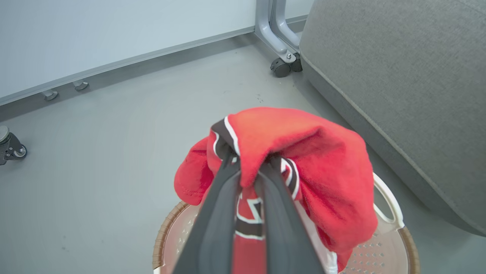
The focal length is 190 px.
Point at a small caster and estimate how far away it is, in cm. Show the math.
Pixel: (281, 67)
Edges: (271, 63), (288, 74)
Span in pixels = √((288 - 271)² + (74 - 63)²) = 20 px
Real span ≈ 6.5 cm
Distance = focal length × real span / span in pixels = 190 × 6.5 / 20 = 61.8 cm
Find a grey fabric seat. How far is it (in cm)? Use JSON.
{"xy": [393, 54], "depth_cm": 29.3}
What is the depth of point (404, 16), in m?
0.270
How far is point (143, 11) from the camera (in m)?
0.452
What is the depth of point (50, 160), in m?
0.429
